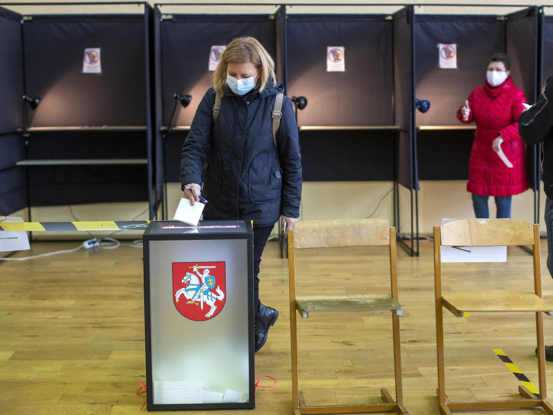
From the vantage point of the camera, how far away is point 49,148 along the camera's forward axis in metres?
5.47

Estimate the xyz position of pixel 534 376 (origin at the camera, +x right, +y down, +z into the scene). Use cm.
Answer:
(110, 72, 273)

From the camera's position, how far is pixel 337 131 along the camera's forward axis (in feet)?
18.3

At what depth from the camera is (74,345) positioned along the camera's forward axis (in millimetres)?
3154

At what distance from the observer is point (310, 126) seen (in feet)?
17.6

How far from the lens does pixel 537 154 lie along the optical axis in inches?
191

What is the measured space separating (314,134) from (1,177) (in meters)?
2.55

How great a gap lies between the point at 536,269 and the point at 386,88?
10.4 ft

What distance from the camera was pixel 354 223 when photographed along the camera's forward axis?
249cm

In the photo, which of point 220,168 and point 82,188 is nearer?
point 220,168

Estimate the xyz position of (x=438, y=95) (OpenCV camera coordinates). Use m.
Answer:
(1.37, -0.95, 5.45)

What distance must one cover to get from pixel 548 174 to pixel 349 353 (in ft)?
3.94

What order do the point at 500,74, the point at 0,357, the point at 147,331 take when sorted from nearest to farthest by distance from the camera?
the point at 147,331 < the point at 0,357 < the point at 500,74

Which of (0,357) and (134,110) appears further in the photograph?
(134,110)

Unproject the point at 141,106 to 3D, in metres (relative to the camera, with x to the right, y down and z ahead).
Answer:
(-1.13, -0.84, 5.40)

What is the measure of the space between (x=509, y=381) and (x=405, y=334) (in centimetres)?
66

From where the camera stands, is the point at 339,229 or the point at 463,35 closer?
the point at 339,229

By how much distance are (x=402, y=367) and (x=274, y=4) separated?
335 centimetres

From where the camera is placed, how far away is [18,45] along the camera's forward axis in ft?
17.2

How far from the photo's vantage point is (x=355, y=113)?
546cm

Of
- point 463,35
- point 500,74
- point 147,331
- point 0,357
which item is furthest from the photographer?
point 463,35

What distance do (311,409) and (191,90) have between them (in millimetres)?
3593

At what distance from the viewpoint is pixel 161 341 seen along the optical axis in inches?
94.6
